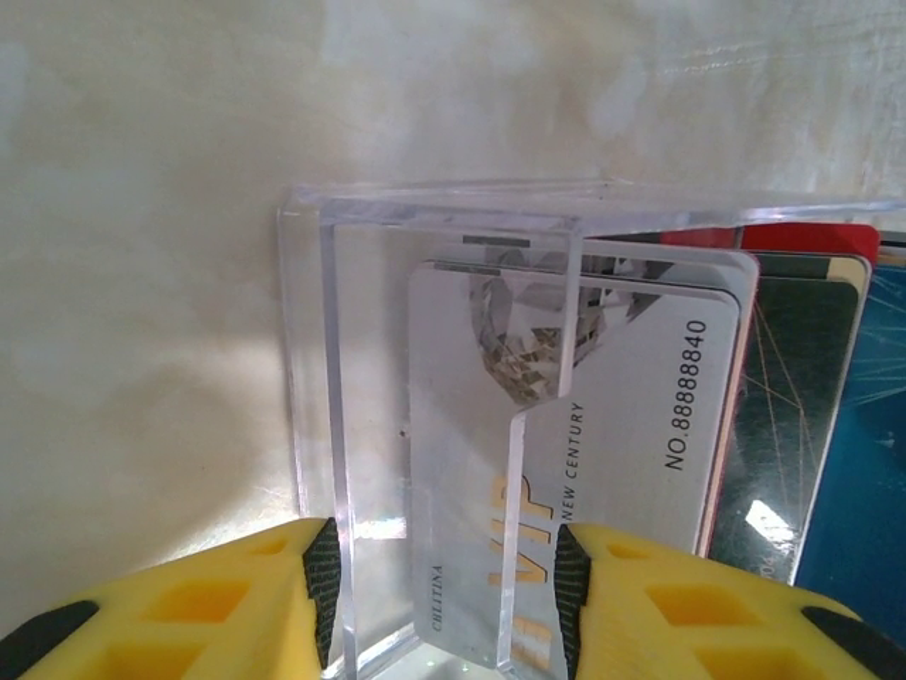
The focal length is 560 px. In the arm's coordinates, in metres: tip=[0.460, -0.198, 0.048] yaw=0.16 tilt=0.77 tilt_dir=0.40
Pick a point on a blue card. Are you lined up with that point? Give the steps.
Blue card: at (872, 410)
Spot straight below the gripper: (349, 481)
Error right in the image ≈ 0.069 m
Error up in the image ≈ 0.018 m
Image right, in the arm's axes = (cos(yaw), sin(yaw)) = (cos(0.16), sin(0.16)) = (0.987, 0.159)
Image up, in the arm's axes = (-sin(yaw), cos(yaw)) = (-0.159, 0.987)
Move = error right × image right + error up × image up = 0.069 × (0.987, 0.159) + 0.018 × (-0.159, 0.987) = (0.065, 0.029) m
Goal = tip + move = (0.460, -0.198) + (0.065, 0.029) = (0.525, -0.169) m
Distance to move = √(0.065² + 0.029²) = 0.071 m
Lined up (within 0.02 m)? 0.071 ≥ 0.02, so no
